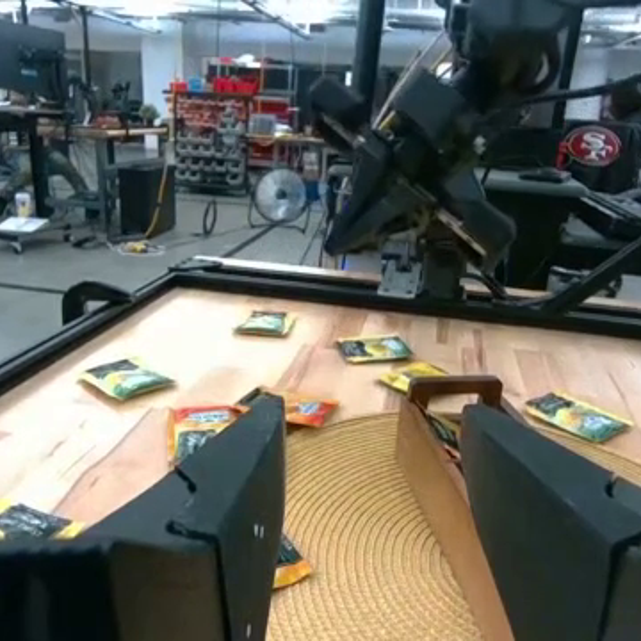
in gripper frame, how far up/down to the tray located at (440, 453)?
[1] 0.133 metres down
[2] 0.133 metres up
[1]

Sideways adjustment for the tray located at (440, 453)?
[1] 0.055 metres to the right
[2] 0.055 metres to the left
[1]

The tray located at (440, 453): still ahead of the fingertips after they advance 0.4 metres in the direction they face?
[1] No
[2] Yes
[1]

